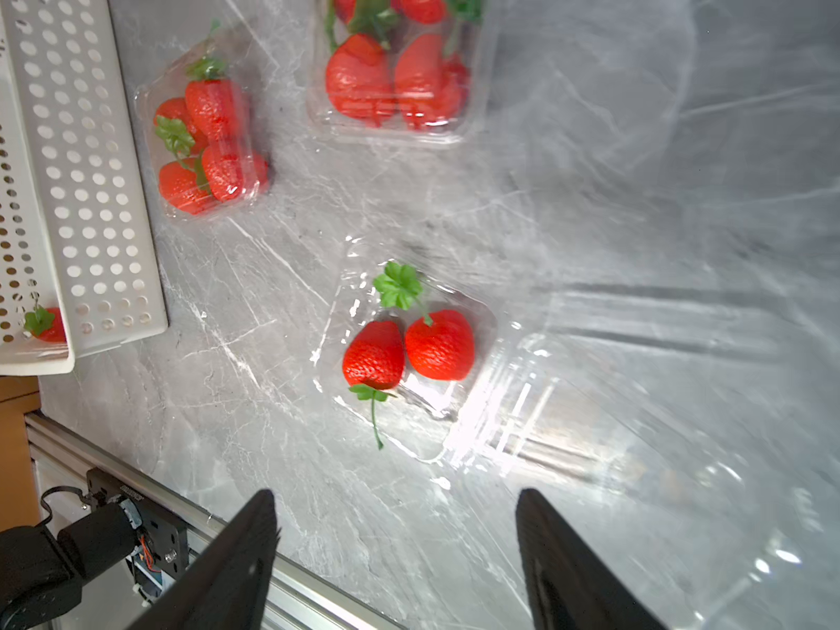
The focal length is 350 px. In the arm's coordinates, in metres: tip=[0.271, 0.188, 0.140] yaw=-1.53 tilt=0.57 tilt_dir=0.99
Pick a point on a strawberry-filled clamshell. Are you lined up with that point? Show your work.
Strawberry-filled clamshell: at (195, 108)
Where the gripper would land: (500, 370)
Error right in the image ≈ -0.198 m
Error up in the image ≈ 0.152 m
Image right, in the arm's axes = (cos(yaw), sin(yaw)) = (cos(-1.53), sin(-1.53)) = (0.041, -0.999)
Image up, in the arm's axes = (-sin(yaw), cos(yaw)) = (0.999, 0.041)
Move = error right × image right + error up × image up = -0.198 × (0.041, -0.999) + 0.152 × (0.999, 0.041) = (0.144, 0.204) m
Goal = tip + move = (0.271, 0.188) + (0.144, 0.204) = (0.415, 0.392) m
Length of the move = √(0.144² + 0.204²) = 0.250 m
Lined up (within 0.02 m)? 0.250 ≥ 0.02, so no
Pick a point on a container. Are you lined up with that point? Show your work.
Container: at (398, 82)
Where the gripper would land: (500, 370)
Error right in the image ≈ -0.048 m
Error up in the image ≈ 0.141 m
Image right, in the arm's axes = (cos(yaw), sin(yaw)) = (cos(-1.53), sin(-1.53)) = (0.041, -0.999)
Image up, in the arm's axes = (-sin(yaw), cos(yaw)) = (0.999, 0.041)
Move = error right × image right + error up × image up = -0.048 × (0.041, -0.999) + 0.141 × (0.999, 0.041) = (0.139, 0.054) m
Goal = tip + move = (0.271, 0.188) + (0.139, 0.054) = (0.410, 0.242) m
Length of the move = √(0.139² + 0.054²) = 0.149 m
Lined up (within 0.02 m)? 0.149 ≥ 0.02, so no
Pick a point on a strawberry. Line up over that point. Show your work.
Strawberry: at (185, 189)
Where the gripper would land: (500, 370)
Error right in the image ≈ -0.221 m
Error up in the image ≈ 0.105 m
Image right, in the arm's axes = (cos(yaw), sin(yaw)) = (cos(-1.53), sin(-1.53)) = (0.041, -0.999)
Image up, in the arm's axes = (-sin(yaw), cos(yaw)) = (0.999, 0.041)
Move = error right × image right + error up × image up = -0.221 × (0.041, -0.999) + 0.105 × (0.999, 0.041) = (0.096, 0.225) m
Goal = tip + move = (0.271, 0.188) + (0.096, 0.225) = (0.367, 0.413) m
Length of the move = √(0.096² + 0.225²) = 0.245 m
Lined up to begin with (within 0.02 m)? 0.245 ≥ 0.02, so no
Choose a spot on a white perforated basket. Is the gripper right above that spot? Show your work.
White perforated basket: at (17, 103)
Where the gripper would land: (500, 370)
Error right in the image ≈ -0.346 m
Error up in the image ≈ 0.165 m
Image right, in the arm's axes = (cos(yaw), sin(yaw)) = (cos(-1.53), sin(-1.53)) = (0.041, -0.999)
Image up, in the arm's axes = (-sin(yaw), cos(yaw)) = (0.999, 0.041)
Move = error right × image right + error up × image up = -0.346 × (0.041, -0.999) + 0.165 × (0.999, 0.041) = (0.151, 0.352) m
Goal = tip + move = (0.271, 0.188) + (0.151, 0.352) = (0.422, 0.540) m
Length of the move = √(0.151² + 0.352²) = 0.383 m
Lined up (within 0.02 m)? 0.383 ≥ 0.02, so no
